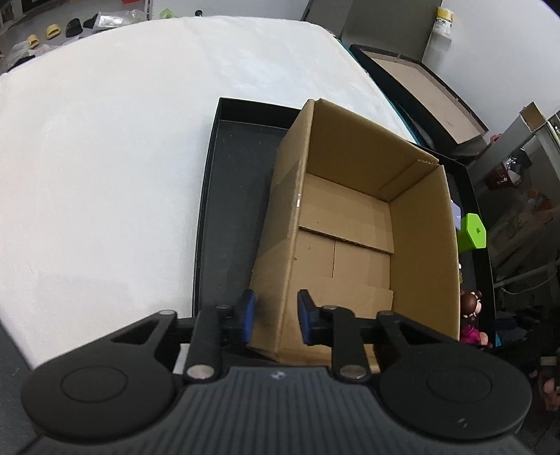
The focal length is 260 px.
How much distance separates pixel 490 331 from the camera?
0.290m

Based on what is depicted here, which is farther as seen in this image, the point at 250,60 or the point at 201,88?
the point at 250,60

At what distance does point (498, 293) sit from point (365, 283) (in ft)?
2.309

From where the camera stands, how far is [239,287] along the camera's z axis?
0.233 m

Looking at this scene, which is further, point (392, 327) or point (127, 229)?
point (127, 229)

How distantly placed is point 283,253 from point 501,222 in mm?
768

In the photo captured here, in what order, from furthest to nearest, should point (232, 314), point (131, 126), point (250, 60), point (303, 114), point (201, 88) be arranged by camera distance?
point (250, 60)
point (201, 88)
point (131, 126)
point (303, 114)
point (232, 314)

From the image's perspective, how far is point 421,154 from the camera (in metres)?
0.224

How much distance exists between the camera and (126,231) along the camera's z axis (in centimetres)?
22.1

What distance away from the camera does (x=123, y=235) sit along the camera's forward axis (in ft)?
0.719

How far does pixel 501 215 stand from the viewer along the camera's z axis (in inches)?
25.53

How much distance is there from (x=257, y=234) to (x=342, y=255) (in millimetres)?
90

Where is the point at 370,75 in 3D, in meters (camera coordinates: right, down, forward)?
(0.219, -0.380, 0.511)

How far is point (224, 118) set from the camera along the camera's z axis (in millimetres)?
298

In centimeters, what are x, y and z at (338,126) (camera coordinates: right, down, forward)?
(5.5, -9.9, 22.1)

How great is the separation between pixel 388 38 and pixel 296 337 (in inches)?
35.94

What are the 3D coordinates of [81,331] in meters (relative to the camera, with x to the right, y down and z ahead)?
(-0.179, 0.088, 0.174)

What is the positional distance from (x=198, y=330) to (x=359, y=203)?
0.254 meters

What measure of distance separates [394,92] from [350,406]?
622mm

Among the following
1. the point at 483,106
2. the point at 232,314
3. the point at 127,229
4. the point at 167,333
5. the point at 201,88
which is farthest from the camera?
the point at 483,106

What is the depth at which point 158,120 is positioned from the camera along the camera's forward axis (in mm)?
280

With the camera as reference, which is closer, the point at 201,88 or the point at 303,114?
the point at 303,114

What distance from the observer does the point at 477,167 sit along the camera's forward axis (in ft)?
1.571
